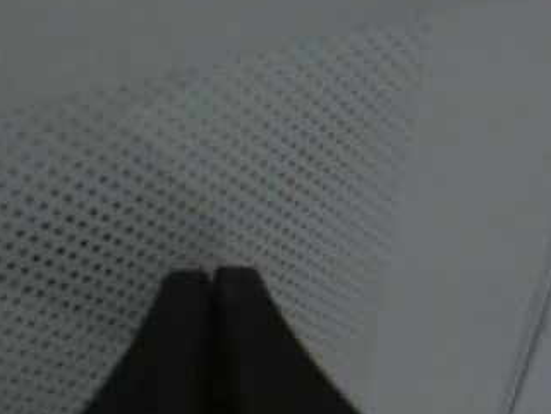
**Question:** Could you estimate how much farther pixel (x=405, y=181) is from the camera than pixel (x=203, y=112)?
**Answer:** Approx. 0.037 m.

**Question:** Tell me which of pixel (x=493, y=157) and pixel (x=488, y=320) is more distant from the lens.
**Answer:** Pixel (x=488, y=320).

**Question:** If I'm looking through this camera, how far away is pixel (x=514, y=256)?
**Answer:** Approx. 0.192 m.

**Question:** So how far away from us is pixel (x=121, y=95) in this picture?
**Answer:** Approx. 0.109 m.

**Question:** How far does pixel (x=162, y=109) lie from the point of view of this shot?
**Answer:** Approx. 0.114 m.

